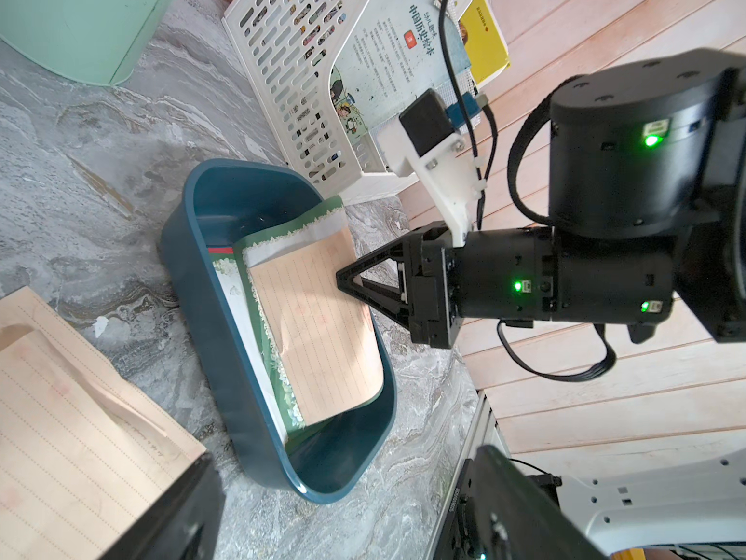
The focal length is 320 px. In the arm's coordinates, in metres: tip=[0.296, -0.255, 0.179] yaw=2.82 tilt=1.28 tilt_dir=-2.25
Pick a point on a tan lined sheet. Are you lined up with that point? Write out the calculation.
Tan lined sheet: pixel (319, 323)
Spot straight below the gripper: (127, 497)
Error right in the image ≈ 0.073 m
Error up in the image ≈ 0.108 m
Image right, in the arm's axes = (cos(yaw), sin(yaw)) = (cos(2.82), sin(2.82)) = (-0.949, 0.316)
Image up, in the arm's axes = (-sin(yaw), cos(yaw)) = (-0.316, -0.949)
Move = error right × image right + error up × image up = 0.073 × (-0.949, 0.316) + 0.108 × (-0.316, -0.949) = (-0.103, -0.079) m
Goal = tip + move = (0.296, -0.255) + (-0.103, -0.079) = (0.193, -0.334) m
Length of the move = √((-0.103)² + (-0.079)²) = 0.130 m
Lined up (within 0.02 m)? 0.130 ≥ 0.02, so no
